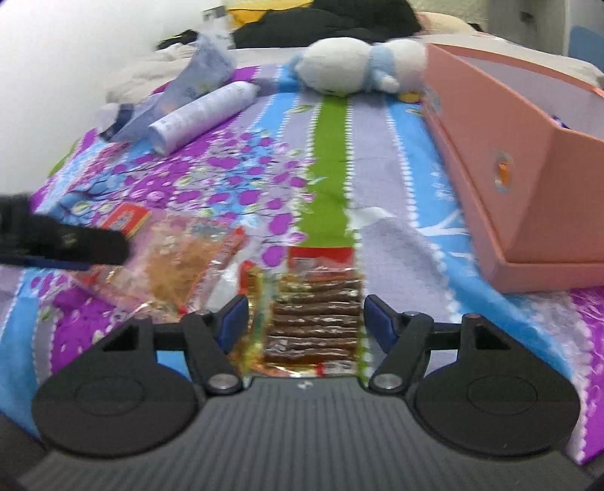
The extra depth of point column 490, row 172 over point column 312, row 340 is 3 centimeters.
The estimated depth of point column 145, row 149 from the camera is 38 centimeters.
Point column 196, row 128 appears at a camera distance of 39 centimeters.
